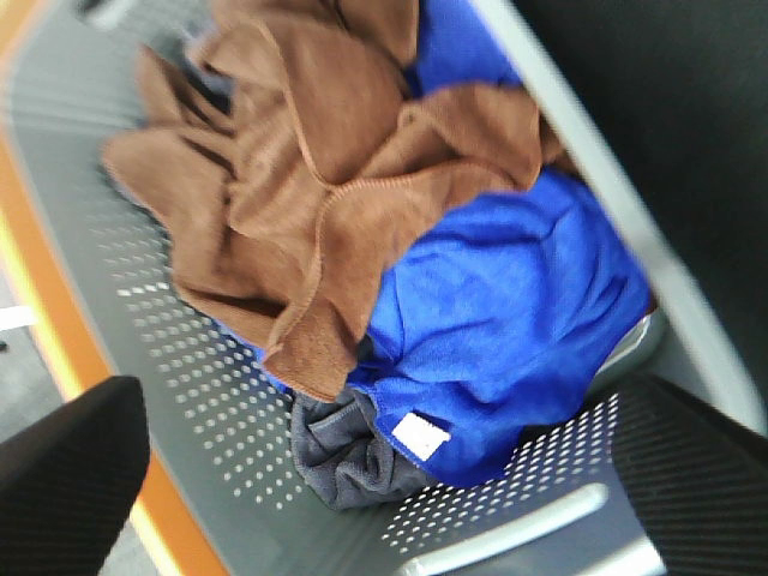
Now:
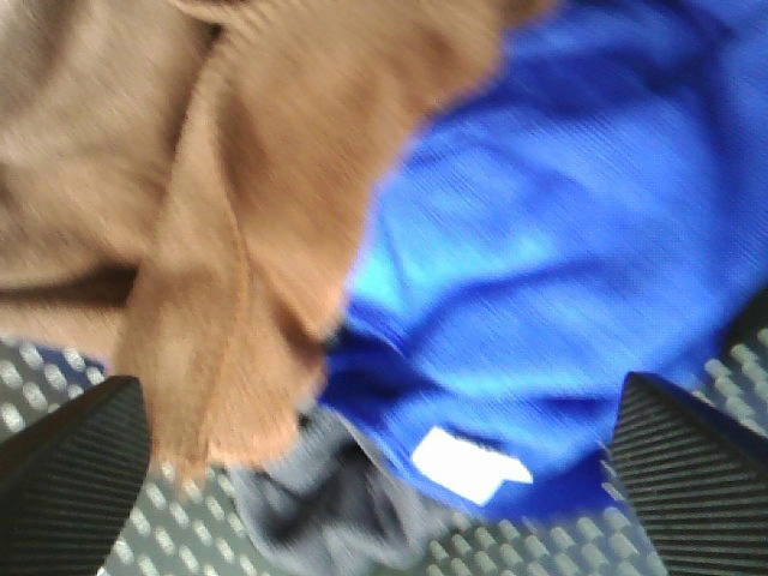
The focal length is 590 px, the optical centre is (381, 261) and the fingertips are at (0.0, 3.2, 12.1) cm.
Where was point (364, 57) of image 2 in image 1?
[387, 210]
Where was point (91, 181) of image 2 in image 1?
[267, 253]
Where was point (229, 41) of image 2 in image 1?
[332, 197]
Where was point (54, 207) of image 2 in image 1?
[247, 262]
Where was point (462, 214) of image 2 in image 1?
[432, 291]
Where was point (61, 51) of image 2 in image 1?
[273, 196]
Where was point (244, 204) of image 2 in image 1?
[330, 260]
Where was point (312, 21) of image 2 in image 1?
[366, 194]
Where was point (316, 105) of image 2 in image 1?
[365, 225]
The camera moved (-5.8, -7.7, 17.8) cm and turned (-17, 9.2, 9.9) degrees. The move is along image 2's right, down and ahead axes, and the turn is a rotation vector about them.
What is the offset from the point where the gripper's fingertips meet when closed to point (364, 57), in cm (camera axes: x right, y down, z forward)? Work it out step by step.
Match in image 1: (387, 210)
Lens distortion: small
With the camera's turn undone = (387, 210) rotated by (17, -9.2, -9.9) degrees = (262, 30)
Shift in x = 262 - 364 = -102 px
Pixels from centre = 262 - 381 = -119 px
Depth = (focal length * move right - pixels from centre * move ahead) / shift = (590 * (-5.8) - (-119) * 17.8) / (-102) = (-3422 - (-2118.2)) / (-102) = -1303.8 / (-102) = 12.8 cm
Right of the camera = (x - centre x) * depth / focal length = (364 - 381) * 12.8 / 590 = -0.4 cm
Down from the camera = (y - centre y) * depth / focal length = (57 - 261) * 12.8 / 590 = -4.4 cm
From the fingertips = (right, down, depth) - fingertips = (-0.4, -4.4, 12.8) - (0.0, 3.2, 12.1) = (-0.4, -7.6, 0.7) cm
If I closed now, would that point be between the fingertips? no
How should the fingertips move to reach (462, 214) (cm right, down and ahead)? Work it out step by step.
Match in image 1: (432, 291)
Lens distortion: small
With the camera's turn undone = (432, 291) rotated by (17, -9.2, -9.9) degrees = (326, 112)
Shift in x = 326 - 462 = -136 px
Pixels from centre = 326 - 381 = -55 px
Depth = (focal length * move right - pixels from centre * move ahead) / shift = (590 * (-5.8) - (-55) * 17.8) / (-136) = (-3422 - (-979)) / (-136) = -2443 / (-136) = 18.0 cm
Right of the camera = (x - centre x) * depth / focal length = (462 - 381) * 18.0 / 590 = 2.5 cm
Down from the camera = (y - centre y) * depth / focal length = (214 - 261) * 18.0 / 590 = -1.4 cm
From the fingertips = (right, down, depth) - fingertips = (2.5, -1.4, 18.0) - (0.0, 3.2, 12.1) = (2.5, -4.6, 5.9) cm
If I closed now, would that point be between the fingertips? no
